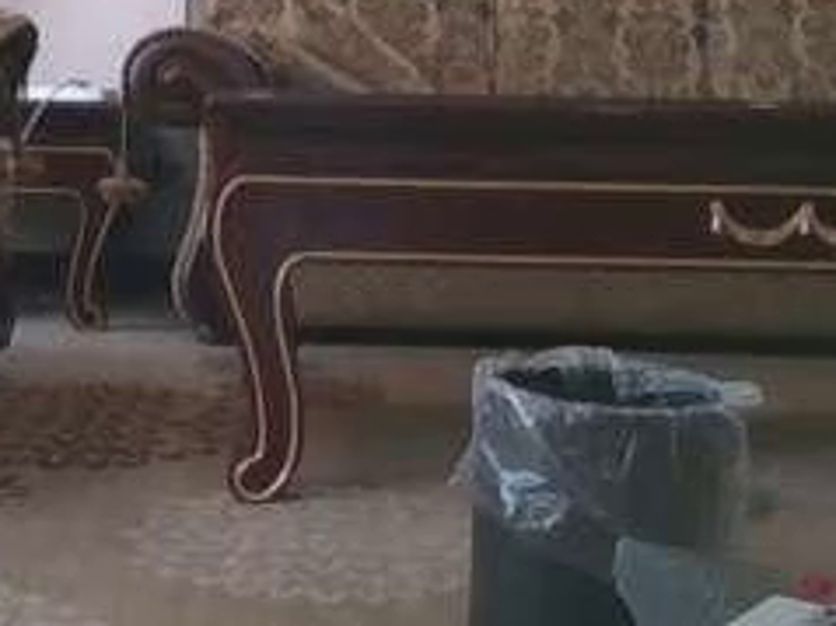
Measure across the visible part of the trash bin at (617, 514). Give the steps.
Actual span ≈ 21.7 cm
Opposite edges: (473, 514), (743, 514)
Span in the image = 743 - 473 = 270 px
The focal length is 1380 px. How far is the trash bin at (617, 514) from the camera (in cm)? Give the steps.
Distance = focal length · actual span / span in the image = 1380 · 21.7 / 270 = 110.9 cm
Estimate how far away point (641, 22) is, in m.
3.424
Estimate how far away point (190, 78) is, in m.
2.835
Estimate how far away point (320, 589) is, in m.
1.404
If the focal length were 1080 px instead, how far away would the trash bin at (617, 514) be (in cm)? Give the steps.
Distance = focal length · actual span / span in the image = 1080 · 21.7 / 270 = 86.8 cm
